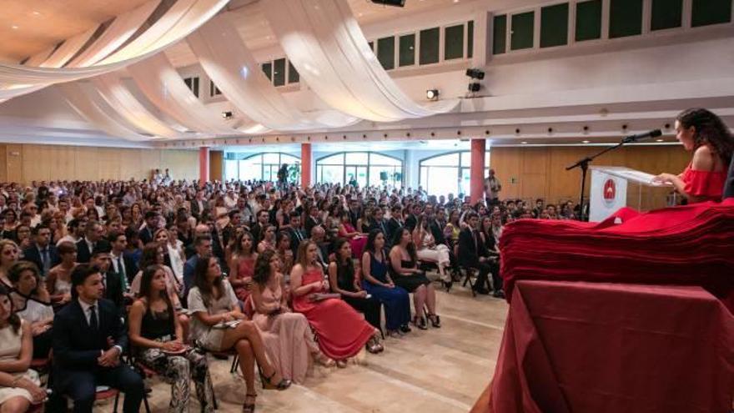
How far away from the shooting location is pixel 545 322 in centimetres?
106

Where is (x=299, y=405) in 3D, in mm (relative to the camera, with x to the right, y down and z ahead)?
(-513, 1499, 3924)

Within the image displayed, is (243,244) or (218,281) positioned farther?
(243,244)

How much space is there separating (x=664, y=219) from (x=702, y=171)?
1.47 feet

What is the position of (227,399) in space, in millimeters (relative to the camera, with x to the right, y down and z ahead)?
(-1079, 1488, 4012)

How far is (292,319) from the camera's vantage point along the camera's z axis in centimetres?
447

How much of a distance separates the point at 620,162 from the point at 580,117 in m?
4.63

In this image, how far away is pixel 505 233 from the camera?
119cm

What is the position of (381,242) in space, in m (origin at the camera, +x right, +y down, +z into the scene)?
(0.17, 0.42, 6.07)

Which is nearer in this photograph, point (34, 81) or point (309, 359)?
point (309, 359)

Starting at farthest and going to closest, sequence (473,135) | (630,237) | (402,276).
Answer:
(473,135) → (402,276) → (630,237)

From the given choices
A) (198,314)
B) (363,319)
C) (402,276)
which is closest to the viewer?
(198,314)

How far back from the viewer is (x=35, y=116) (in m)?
20.9

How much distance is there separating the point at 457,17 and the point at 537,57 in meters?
2.53

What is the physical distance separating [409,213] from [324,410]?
22.1 ft

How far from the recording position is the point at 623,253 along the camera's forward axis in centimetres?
107

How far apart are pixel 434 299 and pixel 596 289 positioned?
5.29 metres

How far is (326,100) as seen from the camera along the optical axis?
10.5 metres

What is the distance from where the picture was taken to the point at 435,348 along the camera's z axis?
5281 millimetres

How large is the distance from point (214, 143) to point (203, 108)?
8.45 metres

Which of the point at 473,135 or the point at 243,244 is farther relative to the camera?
the point at 473,135

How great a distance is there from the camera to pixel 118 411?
3.76 m

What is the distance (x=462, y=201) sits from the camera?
48.4 ft
